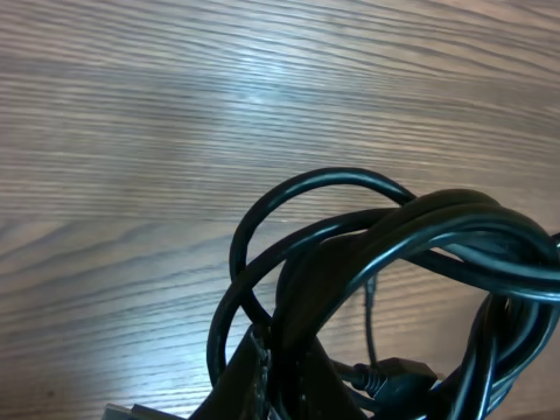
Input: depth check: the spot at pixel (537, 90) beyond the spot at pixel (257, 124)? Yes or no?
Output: Yes.
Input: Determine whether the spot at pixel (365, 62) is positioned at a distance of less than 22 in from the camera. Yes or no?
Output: Yes.
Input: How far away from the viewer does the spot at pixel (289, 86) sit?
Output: Around 9.5 in.
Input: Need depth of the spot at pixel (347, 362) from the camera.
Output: 11.6 in.
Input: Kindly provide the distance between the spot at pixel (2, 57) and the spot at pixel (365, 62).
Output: Close to 8.3 in.
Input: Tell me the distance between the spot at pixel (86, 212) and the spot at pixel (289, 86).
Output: Best guess: 5.8 in.
